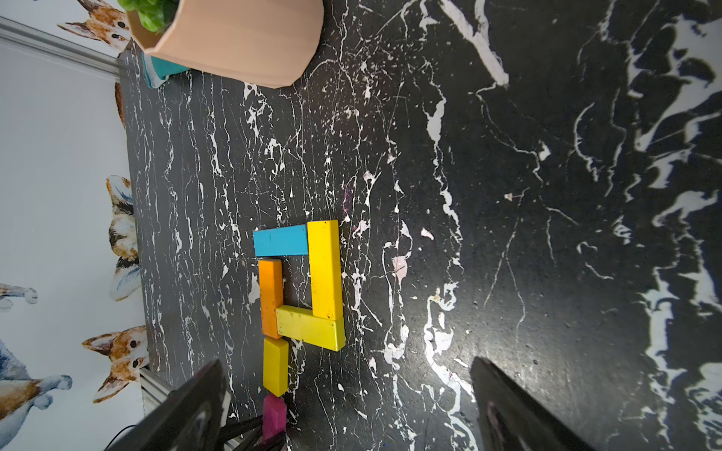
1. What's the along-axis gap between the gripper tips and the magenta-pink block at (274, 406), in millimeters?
Close to 117 millimeters.
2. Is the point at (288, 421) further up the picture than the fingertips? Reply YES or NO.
NO.
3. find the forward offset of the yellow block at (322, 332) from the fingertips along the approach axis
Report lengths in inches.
4.8 inches along the approach axis.
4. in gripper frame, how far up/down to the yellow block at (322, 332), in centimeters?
It's 11.3 centimeters down in the gripper's frame.
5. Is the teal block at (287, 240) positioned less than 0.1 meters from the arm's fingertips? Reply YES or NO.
NO.
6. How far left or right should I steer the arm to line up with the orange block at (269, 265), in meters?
Just about 0.097 meters left.
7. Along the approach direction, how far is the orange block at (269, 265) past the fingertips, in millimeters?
183 millimeters or so.
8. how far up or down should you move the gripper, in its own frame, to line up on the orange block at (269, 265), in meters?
Go 0.080 meters down.
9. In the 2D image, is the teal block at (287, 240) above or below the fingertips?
The teal block at (287, 240) appears above the fingertips in the 2D image.
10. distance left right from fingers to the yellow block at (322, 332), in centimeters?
I'd say 3.0 centimeters left.
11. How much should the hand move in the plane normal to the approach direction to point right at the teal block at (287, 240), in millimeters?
Move the gripper 71 millimeters left and 46 millimeters down.
